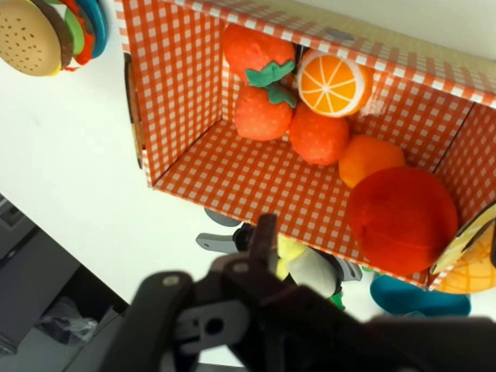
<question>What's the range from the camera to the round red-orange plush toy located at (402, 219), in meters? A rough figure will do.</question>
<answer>about 0.27 meters</answer>
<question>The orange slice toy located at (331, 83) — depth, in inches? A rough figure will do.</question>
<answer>about 11 inches</answer>
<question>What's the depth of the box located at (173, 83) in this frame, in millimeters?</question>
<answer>about 314 millimeters</answer>
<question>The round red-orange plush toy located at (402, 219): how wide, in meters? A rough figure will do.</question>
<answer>about 0.07 meters</answer>
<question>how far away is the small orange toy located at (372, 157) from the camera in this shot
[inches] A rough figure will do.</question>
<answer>about 13 inches</answer>
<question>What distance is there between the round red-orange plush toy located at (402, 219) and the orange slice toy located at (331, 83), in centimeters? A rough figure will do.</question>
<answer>about 11 centimeters</answer>
